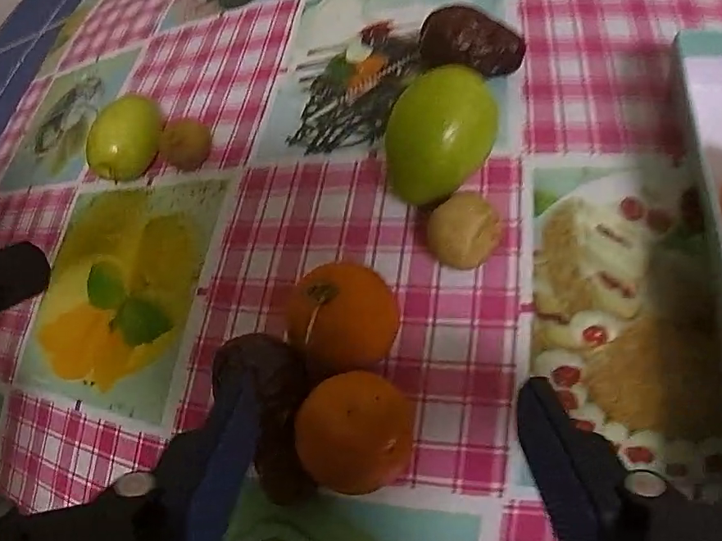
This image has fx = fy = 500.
If a sheet slid horizontally across the camera's lens and covered the green fruit at pixel (442, 124) before the dark wrinkled avocado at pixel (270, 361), which side did it come in from, right or left? Right
If the photo were cut along a vertical line running between the dark wrinkled avocado and the green fruit at pixel (442, 124), which piece would hold the dark wrinkled avocado, the right or left one? Left
If you pan a magnifier downward starting at the photo's top edge, which of the green fruit at pixel (442, 124) or the dark wrinkled avocado does it pass over first? The green fruit
